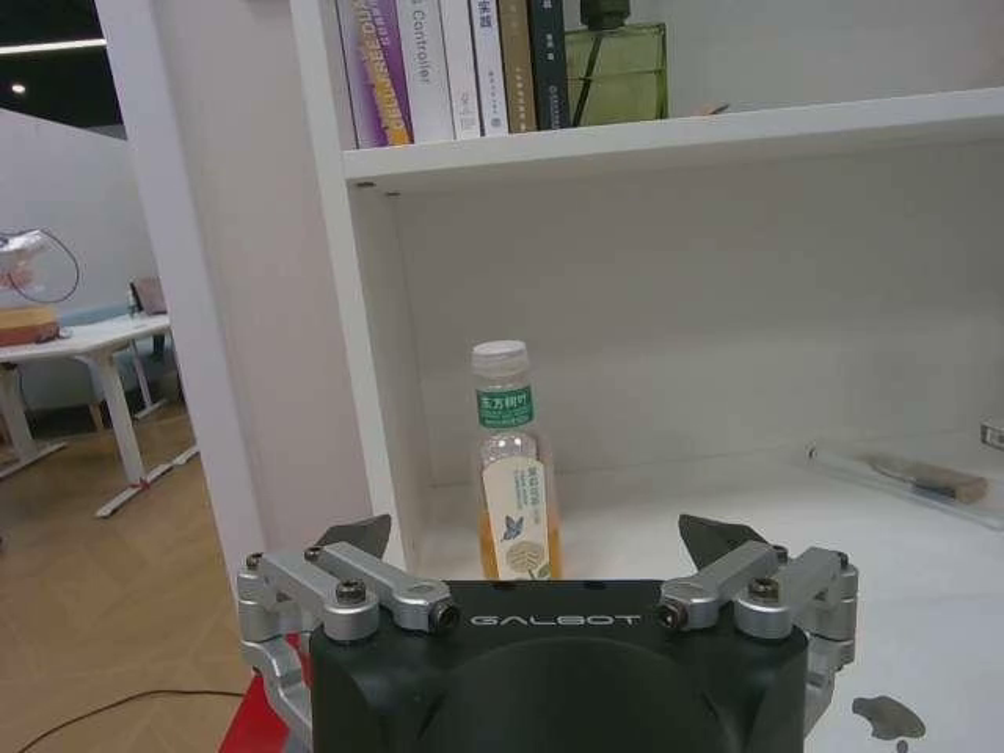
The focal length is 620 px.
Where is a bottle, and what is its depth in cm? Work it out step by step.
Location: (513, 477)
Endpoints: (475, 463), (551, 457)
Size in pixels = sqrt((551 - 475)**2 + (463 - 457)**2) = 76 px
True size ~ 5.6 cm
Distance = focal length * true size / size in pixels = 620 * 5.6 / 76 = 45.7 cm
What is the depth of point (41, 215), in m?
3.745
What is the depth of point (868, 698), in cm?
35.2
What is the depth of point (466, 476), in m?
0.718
